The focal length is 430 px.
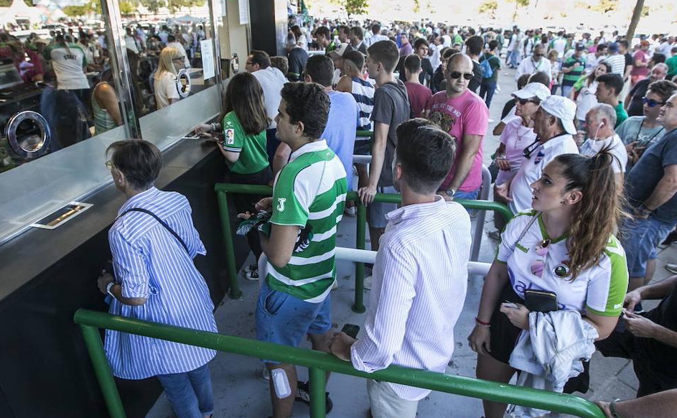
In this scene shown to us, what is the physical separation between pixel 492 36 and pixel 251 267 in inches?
609

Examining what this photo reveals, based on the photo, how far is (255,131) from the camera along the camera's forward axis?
313cm

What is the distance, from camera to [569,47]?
16913 mm

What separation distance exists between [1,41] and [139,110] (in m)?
1.22

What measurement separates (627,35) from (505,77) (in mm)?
5057

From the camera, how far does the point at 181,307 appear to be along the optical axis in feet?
6.67

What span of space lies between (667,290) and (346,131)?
2.18 meters

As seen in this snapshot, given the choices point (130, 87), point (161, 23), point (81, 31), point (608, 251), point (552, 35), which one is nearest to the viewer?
point (608, 251)

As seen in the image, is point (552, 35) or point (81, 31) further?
point (552, 35)

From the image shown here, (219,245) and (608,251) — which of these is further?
(219,245)

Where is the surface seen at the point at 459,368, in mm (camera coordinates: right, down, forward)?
(856, 1123, 3069)

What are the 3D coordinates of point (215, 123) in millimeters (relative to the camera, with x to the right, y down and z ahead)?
(-1207, -837, 4137)

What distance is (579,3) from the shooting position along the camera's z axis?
181 feet

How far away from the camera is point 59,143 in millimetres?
2442

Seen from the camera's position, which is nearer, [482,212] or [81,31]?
[81,31]

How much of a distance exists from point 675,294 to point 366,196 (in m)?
1.78

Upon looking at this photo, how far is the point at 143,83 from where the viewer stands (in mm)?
3309

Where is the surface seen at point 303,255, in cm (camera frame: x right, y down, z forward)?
(-18, 23, 210)

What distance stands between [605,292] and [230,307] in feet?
9.03

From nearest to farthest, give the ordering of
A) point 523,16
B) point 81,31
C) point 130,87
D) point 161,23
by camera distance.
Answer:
point 81,31
point 130,87
point 161,23
point 523,16

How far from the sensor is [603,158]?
174 cm

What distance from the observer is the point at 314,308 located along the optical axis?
226 cm

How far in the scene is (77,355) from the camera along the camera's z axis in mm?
1999
